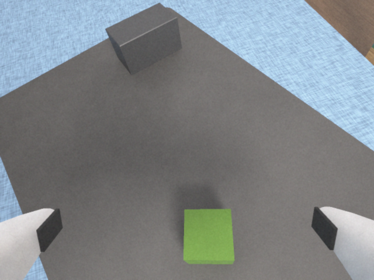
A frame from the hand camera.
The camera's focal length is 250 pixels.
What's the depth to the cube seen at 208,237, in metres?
~0.170 metres
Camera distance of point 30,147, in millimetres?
~267 millimetres
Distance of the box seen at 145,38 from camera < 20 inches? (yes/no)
yes
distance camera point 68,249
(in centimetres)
~20.9 centimetres
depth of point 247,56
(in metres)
~0.300 metres
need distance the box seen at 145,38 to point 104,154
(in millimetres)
~136 millimetres
